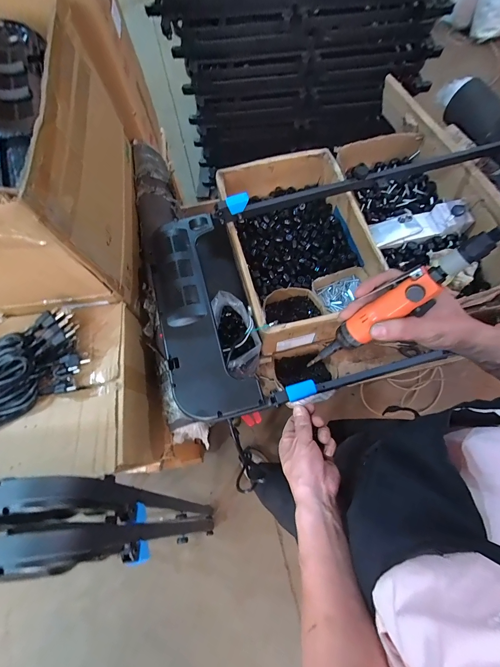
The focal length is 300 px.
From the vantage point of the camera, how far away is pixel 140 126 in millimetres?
916

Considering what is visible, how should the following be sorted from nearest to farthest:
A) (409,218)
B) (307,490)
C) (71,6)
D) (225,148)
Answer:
(307,490) → (71,6) → (409,218) → (225,148)

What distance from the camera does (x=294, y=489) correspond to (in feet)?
1.403

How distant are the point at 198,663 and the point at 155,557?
1.244 feet

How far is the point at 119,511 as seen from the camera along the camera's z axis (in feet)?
1.714

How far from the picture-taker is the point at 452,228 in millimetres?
841

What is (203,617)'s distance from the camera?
114.3 centimetres

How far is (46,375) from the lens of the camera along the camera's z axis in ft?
1.986

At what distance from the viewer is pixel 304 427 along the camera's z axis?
1.508 feet

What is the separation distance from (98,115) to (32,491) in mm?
838

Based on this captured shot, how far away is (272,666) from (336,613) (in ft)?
3.940

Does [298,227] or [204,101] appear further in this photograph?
[204,101]

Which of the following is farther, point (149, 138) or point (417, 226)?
point (149, 138)

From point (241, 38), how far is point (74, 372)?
1550 millimetres

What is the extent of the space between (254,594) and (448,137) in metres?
1.797

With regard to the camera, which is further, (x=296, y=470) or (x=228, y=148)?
(x=228, y=148)

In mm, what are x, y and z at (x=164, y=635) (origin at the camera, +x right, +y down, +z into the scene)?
(-336, 1196, 1167)

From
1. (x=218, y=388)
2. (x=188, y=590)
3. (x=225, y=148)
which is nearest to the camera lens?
(x=218, y=388)

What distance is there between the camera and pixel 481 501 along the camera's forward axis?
0.859 feet

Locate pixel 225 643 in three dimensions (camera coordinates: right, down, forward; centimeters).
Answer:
(-9.4, 117.4, 112.0)

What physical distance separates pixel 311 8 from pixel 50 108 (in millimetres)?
1310

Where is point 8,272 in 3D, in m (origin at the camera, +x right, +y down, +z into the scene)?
(-0.439, -0.111, 0.540)

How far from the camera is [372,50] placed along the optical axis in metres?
1.283
